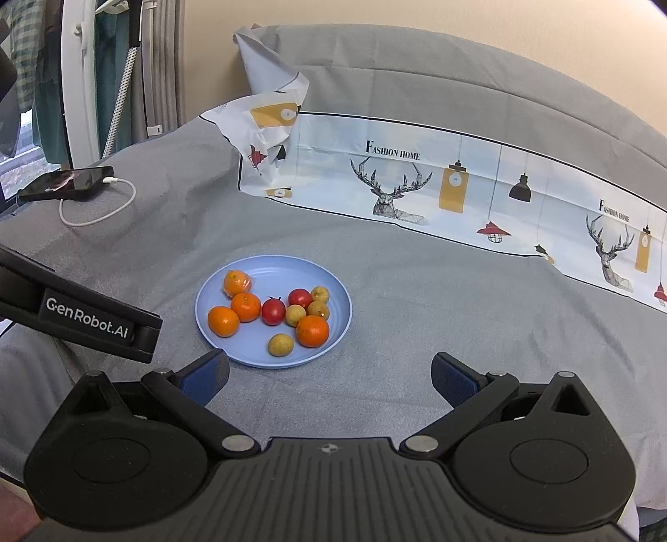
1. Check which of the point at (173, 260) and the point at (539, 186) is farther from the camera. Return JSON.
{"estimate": "point at (539, 186)"}
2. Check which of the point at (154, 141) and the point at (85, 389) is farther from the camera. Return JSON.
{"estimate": "point at (154, 141)"}
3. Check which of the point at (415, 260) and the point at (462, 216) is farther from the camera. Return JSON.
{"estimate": "point at (462, 216)"}
